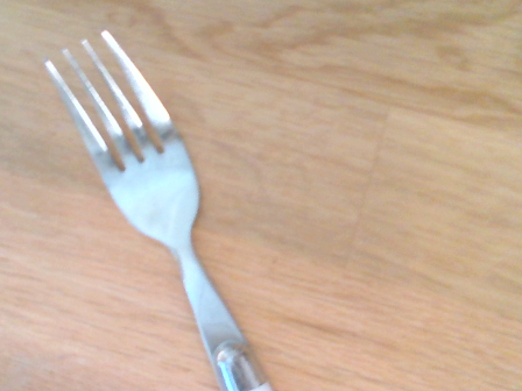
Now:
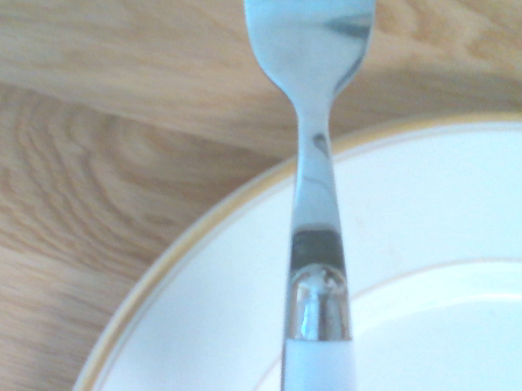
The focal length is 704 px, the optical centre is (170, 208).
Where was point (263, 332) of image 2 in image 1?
out of view
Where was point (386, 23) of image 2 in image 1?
out of view
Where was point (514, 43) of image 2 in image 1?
out of view
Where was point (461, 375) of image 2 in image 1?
out of view
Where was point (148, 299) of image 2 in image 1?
out of view
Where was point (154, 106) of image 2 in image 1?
out of view
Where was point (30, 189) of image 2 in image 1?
out of view
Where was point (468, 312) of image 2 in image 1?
out of view
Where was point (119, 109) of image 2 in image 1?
out of view
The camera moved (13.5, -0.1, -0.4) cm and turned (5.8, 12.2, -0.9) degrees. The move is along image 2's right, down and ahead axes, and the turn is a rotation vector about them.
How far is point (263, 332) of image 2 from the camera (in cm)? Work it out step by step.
In image 1: out of view, so can't triangulate
Estimated depth ≈ 19.7 cm
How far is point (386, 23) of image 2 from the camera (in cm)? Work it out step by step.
In image 1: out of view, so can't triangulate
Estimated depth ≈ 23.1 cm
